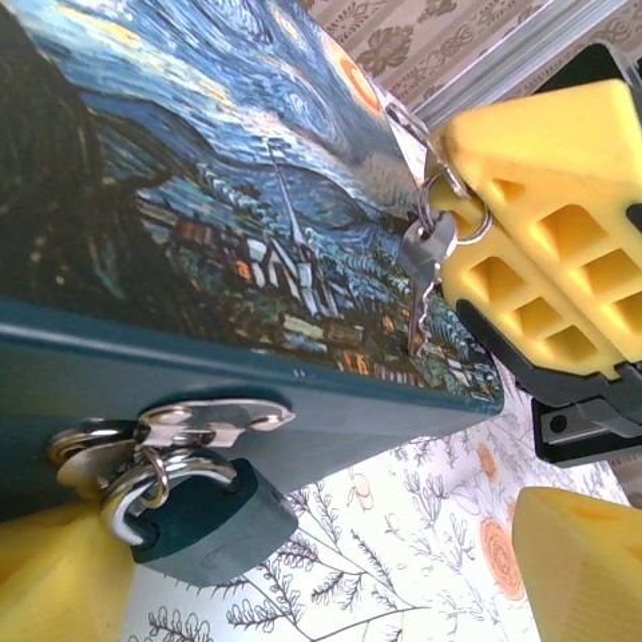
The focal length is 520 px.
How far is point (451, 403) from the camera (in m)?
0.096
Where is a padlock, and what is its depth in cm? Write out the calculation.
Pixel: (209, 535)
Opposite edges: (148, 566), (277, 489)
Span in the image = sqrt((277 - 148)^2 + (566 - 489)^2) = 150 px
Actual span ≈ 2.3 cm
Distance = focal length * actual span / span in the image = 520 * 2.3 / 150 = 8.0 cm
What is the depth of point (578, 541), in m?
0.072
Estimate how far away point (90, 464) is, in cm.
7.0
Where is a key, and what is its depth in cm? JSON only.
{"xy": [425, 248], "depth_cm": 10.6}
